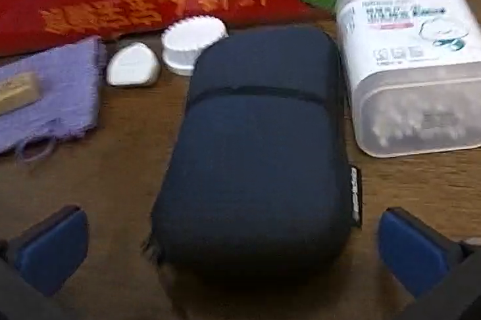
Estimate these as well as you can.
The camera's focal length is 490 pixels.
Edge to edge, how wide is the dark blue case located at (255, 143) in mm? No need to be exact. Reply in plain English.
It measures about 64mm.

